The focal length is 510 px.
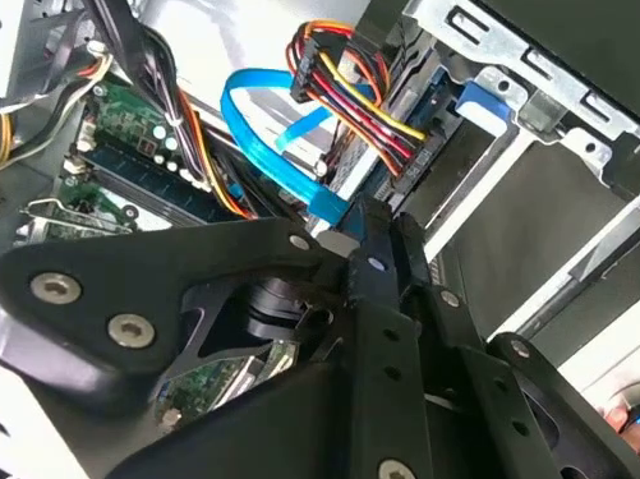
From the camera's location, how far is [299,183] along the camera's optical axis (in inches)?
6.41

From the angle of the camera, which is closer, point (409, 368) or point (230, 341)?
point (409, 368)

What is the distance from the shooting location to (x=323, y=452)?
72 millimetres

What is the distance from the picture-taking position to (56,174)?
371 mm

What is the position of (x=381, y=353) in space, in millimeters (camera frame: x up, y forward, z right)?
(-20, 86, 11)

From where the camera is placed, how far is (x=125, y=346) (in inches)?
2.80

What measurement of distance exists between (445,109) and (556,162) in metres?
0.12

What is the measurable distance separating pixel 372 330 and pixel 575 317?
0.12m

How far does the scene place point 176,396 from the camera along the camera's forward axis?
17.78 inches

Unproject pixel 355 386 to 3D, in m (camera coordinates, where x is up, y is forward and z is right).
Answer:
(-0.023, 0.077, 0.006)

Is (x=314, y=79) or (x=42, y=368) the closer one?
(x=42, y=368)

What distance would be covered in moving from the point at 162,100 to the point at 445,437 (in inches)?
8.99

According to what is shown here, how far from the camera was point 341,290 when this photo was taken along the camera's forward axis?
11.4 cm

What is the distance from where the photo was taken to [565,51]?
0.13 metres

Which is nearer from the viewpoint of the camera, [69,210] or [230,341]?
[230,341]

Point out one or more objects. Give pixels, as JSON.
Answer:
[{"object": "blue flat cable", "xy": [239, 124]}]

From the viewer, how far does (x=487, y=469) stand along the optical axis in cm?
7.8

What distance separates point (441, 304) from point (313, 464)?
65mm
